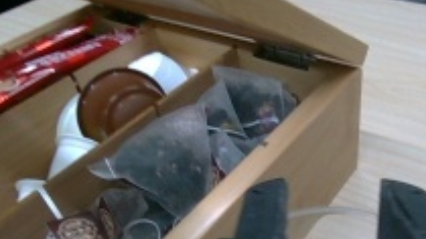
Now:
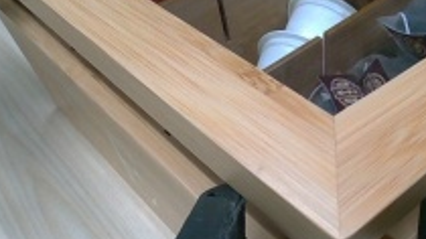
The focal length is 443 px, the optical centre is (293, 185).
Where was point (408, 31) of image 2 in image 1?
[112, 174]
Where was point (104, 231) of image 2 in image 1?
out of view
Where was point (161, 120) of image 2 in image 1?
out of view
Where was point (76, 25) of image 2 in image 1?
out of view
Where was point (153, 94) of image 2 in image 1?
out of view
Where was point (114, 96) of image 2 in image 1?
out of view
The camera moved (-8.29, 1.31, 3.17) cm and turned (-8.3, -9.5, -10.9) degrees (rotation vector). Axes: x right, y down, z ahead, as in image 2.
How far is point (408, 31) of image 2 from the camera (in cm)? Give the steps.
Same point in image 1: (112, 174)
Lens distortion: small
Without the rotation = (112, 174) rotated by (8.3, 9.5, 10.9) degrees = (201, 85)
Shift in x = 201 − 408 = -207 px
Pixels from centre = 201 − 293 = -92 px
Depth = (focal length × move right − pixels from centre × move ahead) ÷ shift = (443 × (-8.29) − (-92) × 3.17) ÷ (-207) = (-3672.47 − (-291.64)) ÷ (-207) = -3380.83 ÷ (-207) = 16.3 cm
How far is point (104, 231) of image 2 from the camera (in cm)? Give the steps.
Same point in image 1: out of view, so can't triangulate
Depth ≈ 21.0 cm
